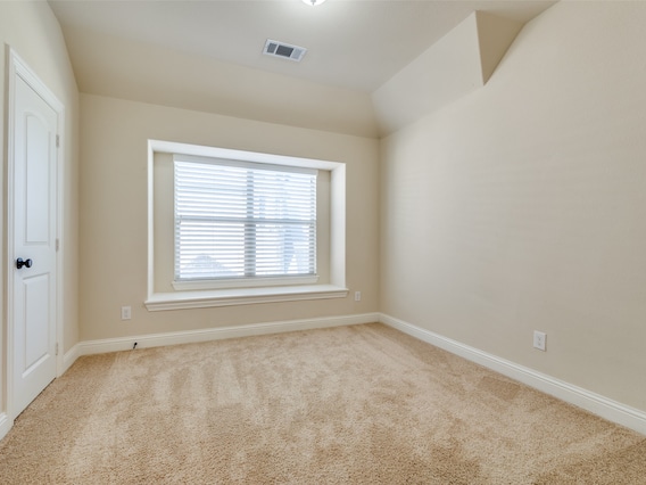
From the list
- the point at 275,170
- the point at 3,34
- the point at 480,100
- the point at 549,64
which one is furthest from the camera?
the point at 275,170

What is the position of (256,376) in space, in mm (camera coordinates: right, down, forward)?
(-518, 1030, 2268)

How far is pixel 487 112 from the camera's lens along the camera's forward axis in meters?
2.52

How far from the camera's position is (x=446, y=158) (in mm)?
2911

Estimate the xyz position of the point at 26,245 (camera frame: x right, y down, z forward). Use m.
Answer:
(-1.81, 0.02, 1.74)

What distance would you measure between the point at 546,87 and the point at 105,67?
11.2ft

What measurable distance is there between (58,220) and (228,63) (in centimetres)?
193

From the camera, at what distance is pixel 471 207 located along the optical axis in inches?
105

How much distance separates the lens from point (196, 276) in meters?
3.36

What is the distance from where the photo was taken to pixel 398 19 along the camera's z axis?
88.0 inches

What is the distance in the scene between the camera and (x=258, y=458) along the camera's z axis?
4.58 ft

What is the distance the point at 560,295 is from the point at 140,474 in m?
2.62

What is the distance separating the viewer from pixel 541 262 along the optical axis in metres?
2.18

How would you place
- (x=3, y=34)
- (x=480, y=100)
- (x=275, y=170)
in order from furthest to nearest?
(x=275, y=170) → (x=480, y=100) → (x=3, y=34)

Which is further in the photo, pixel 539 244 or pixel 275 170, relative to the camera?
pixel 275 170

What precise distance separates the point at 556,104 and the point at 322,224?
260cm

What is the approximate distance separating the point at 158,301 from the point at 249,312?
0.90m

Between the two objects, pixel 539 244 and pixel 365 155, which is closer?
pixel 539 244

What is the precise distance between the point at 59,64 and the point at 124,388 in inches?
95.9

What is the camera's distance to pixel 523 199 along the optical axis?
2.28 metres

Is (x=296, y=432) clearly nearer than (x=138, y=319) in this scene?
Yes

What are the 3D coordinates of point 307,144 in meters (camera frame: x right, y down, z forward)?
(-0.19, -1.15, 3.47)

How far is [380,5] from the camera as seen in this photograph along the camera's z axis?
209 centimetres
